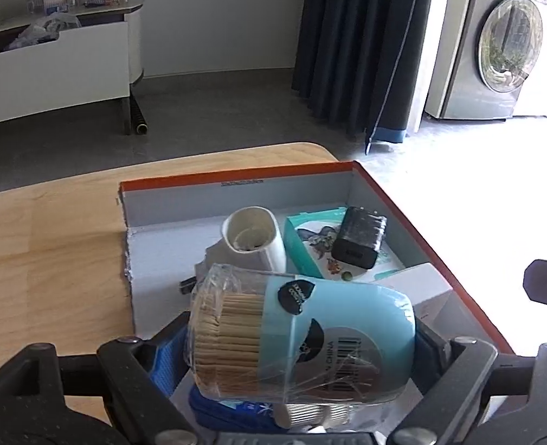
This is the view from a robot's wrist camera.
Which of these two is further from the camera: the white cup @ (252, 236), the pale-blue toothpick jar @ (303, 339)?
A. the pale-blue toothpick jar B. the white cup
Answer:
B
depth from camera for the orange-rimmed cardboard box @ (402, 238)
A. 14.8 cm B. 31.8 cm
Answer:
B
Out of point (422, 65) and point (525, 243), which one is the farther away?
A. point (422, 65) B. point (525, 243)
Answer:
A
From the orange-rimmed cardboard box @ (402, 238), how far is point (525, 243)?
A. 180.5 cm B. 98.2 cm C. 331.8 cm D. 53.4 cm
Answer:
B
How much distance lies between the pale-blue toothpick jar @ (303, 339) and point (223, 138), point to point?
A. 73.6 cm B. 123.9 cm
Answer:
B
